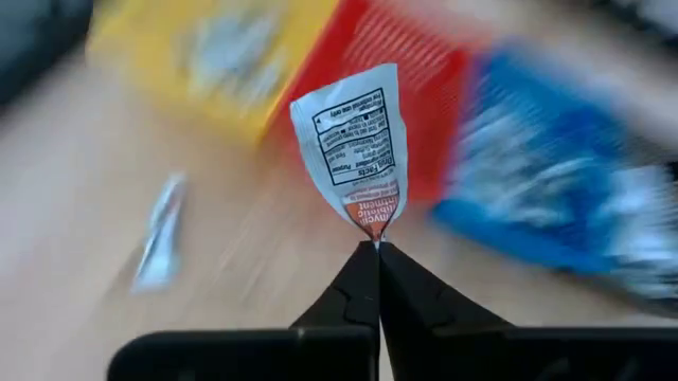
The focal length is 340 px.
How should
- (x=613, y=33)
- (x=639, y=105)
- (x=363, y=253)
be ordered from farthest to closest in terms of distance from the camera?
1. (x=613, y=33)
2. (x=639, y=105)
3. (x=363, y=253)

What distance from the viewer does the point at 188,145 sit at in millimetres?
230

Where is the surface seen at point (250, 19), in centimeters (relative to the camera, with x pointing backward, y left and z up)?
(-26.1, 7.0, 13.4)

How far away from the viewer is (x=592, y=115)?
277 mm

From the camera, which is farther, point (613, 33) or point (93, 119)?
point (613, 33)

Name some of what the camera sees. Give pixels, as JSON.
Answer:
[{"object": "held packet", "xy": [358, 148]}]

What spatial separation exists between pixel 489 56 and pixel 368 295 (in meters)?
0.27

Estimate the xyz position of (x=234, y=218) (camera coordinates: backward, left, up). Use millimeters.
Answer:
(-222, 69, -16)

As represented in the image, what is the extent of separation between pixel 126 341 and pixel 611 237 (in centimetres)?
32.8

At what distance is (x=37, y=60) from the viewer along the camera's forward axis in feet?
0.70

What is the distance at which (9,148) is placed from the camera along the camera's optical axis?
0.664 feet

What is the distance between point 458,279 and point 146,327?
0.20 meters

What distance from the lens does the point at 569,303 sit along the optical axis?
26.0cm

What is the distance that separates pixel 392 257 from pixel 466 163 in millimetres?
194

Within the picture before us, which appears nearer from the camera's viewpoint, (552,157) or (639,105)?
(552,157)

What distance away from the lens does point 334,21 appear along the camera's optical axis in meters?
0.23

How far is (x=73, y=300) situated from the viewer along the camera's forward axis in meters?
0.18

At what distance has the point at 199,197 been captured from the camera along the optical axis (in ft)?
0.72
